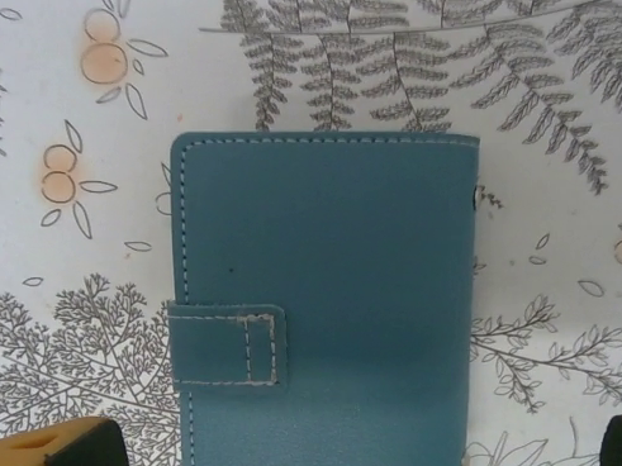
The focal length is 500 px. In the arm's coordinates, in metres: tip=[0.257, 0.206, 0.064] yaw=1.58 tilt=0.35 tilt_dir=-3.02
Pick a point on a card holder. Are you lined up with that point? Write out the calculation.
Card holder: at (322, 305)
Spot straight below the gripper: (368, 385)
Gap right in the picture ≈ -0.012 m
Gap up in the picture ≈ 0.020 m
Picture right, in the arm's axes = (cos(yaw), sin(yaw)) = (cos(1.58), sin(1.58)) = (-0.009, 1.000)
Picture up, in the arm's axes = (-sin(yaw), cos(yaw)) = (-1.000, -0.009)
Move = gap right · picture right + gap up · picture up = -0.012 · (-0.009, 1.000) + 0.020 · (-1.000, -0.009) = (-0.020, -0.012) m
New position = tip + move = (0.257, 0.206) + (-0.020, -0.012) = (0.237, 0.194) m
Length of the move = √((-0.020)² + (-0.012)²) = 0.023 m
Lined up (within 0.02 m)? 0.023 ≥ 0.02, so no
